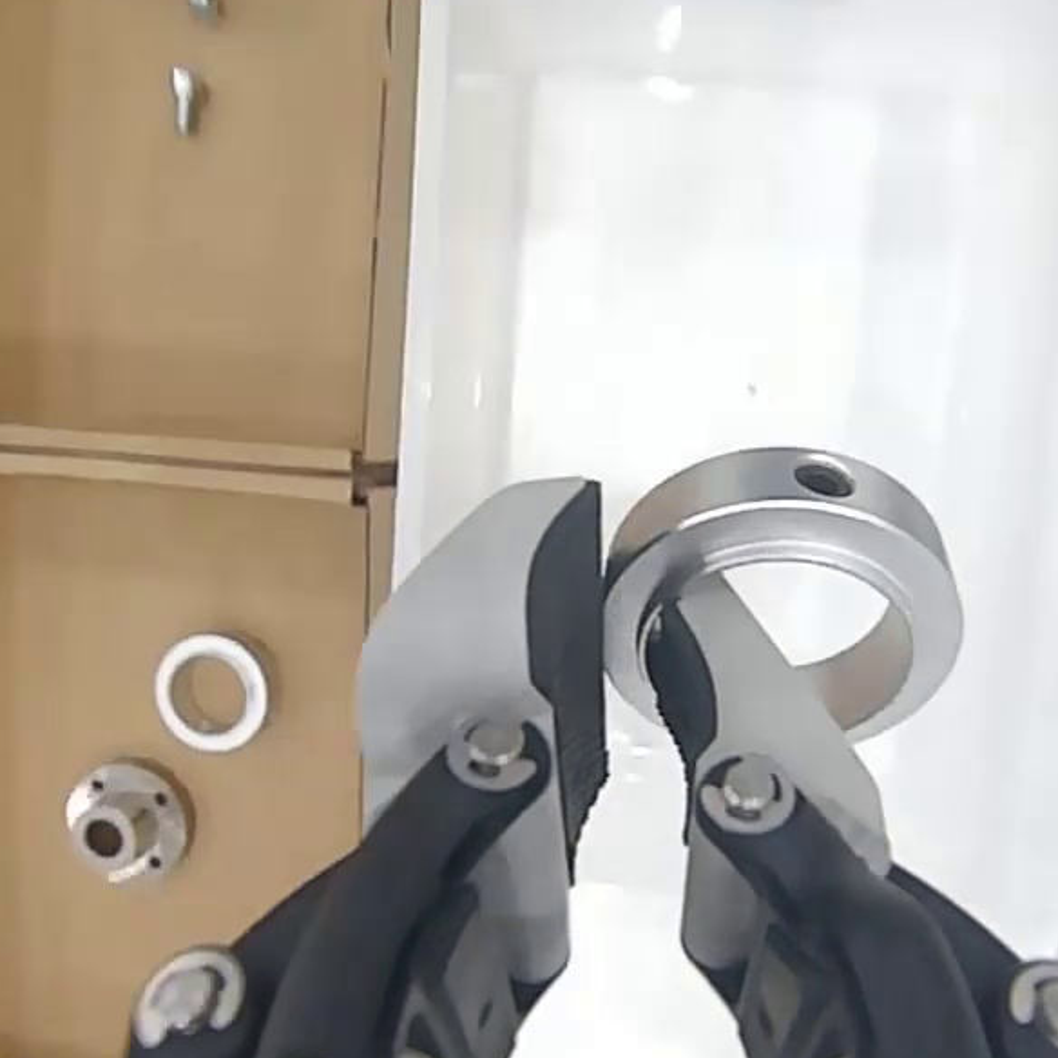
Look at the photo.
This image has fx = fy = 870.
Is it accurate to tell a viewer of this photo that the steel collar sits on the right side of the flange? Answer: Yes
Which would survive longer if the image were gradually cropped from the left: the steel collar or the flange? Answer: The steel collar
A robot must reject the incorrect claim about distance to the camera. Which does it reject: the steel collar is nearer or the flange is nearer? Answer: The flange is nearer
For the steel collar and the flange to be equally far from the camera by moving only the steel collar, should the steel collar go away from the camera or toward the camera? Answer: Away from the camera
